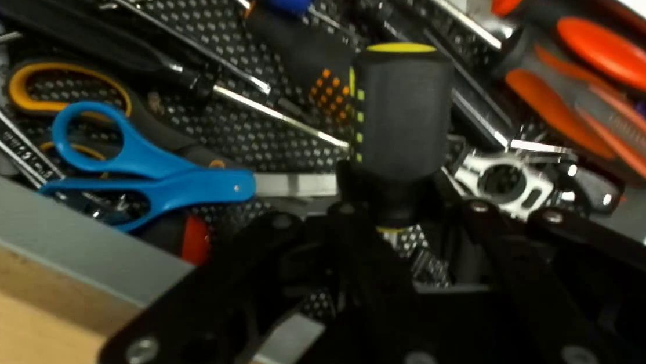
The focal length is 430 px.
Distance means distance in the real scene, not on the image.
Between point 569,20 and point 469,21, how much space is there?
5.6 centimetres

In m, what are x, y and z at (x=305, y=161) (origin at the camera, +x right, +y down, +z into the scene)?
(-0.012, -0.014, 0.287)

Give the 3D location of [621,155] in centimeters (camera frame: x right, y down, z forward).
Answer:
(19.0, -1.7, 26.9)

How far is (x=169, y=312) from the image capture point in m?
0.085

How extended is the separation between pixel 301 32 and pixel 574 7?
0.519ft

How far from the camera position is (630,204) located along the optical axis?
0.303 m

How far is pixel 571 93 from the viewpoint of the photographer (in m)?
0.261

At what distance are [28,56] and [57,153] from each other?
0.184 ft

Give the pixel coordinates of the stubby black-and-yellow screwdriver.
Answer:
(404, 111)

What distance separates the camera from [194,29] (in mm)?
249

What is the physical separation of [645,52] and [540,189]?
0.117m

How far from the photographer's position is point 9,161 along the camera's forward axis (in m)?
0.248

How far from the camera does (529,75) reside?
26.6 centimetres

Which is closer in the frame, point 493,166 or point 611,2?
point 611,2

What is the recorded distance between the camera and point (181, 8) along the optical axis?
245 mm

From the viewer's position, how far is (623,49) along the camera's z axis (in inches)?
9.61
